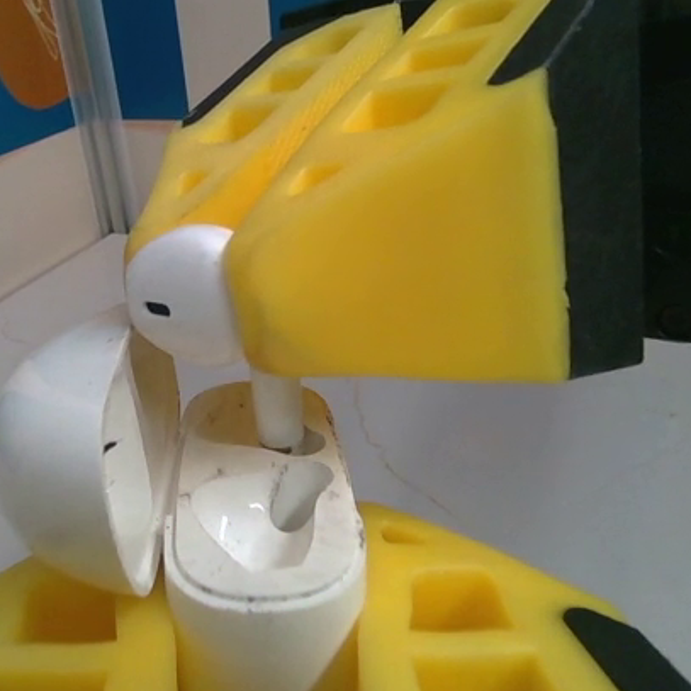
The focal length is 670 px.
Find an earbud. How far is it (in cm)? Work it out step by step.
Location: (177, 287)
Edges: (176, 230), (187, 360)
Size in the image = sqrt((187 - 176)**2 + (360 - 230)**2) = 130 px
True size ~ 1.4 cm
Depth = focal length * true size / size in the image = 670 * 1.4 / 130 = 7.2 cm
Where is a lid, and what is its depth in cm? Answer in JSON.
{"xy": [85, 423], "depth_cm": 6.1}
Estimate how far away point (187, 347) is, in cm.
7.1
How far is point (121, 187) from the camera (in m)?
0.840
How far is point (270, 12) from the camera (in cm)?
68.0
